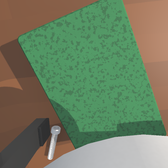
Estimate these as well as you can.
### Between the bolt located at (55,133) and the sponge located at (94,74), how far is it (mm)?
Approximately 83 millimetres.

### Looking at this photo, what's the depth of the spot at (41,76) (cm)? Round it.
9 centimetres, roughly.

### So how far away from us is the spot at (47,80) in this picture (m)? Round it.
That's 0.09 metres.

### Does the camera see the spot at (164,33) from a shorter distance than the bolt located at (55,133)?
yes

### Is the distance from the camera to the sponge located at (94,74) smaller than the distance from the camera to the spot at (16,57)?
yes

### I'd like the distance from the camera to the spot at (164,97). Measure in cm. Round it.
Maybe 13 centimetres.

